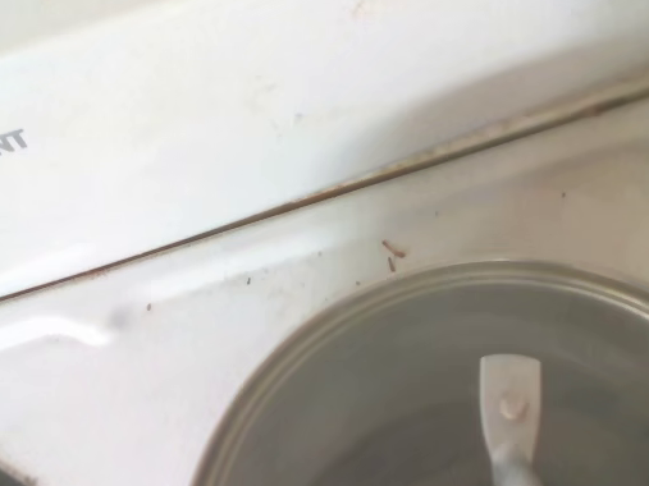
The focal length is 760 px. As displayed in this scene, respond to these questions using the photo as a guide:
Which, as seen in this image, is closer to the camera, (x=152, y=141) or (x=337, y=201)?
(x=152, y=141)

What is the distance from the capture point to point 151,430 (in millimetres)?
304

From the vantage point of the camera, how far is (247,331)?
1.010ft

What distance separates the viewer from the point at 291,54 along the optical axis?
0.233 metres

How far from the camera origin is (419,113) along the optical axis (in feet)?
0.902

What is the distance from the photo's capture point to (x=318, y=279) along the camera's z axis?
308 millimetres

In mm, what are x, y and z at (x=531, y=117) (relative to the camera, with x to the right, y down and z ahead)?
(80, -49, 299)

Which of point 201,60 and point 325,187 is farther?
point 325,187

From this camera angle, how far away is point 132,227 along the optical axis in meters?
0.291

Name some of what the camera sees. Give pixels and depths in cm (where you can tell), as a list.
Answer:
- upright loop handle [512,458]
- metal-rimmed glass lid [403,386]
- raised stove back panel [236,105]: 24.6 cm

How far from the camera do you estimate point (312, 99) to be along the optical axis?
25.2cm

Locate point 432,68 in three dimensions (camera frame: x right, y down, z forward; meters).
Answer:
(0.035, -0.058, 0.255)

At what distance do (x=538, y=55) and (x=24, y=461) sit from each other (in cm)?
24.7

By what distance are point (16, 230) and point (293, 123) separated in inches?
4.14

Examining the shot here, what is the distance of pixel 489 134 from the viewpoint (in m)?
0.301

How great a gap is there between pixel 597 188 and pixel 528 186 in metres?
0.027

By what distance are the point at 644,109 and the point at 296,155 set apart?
139 mm
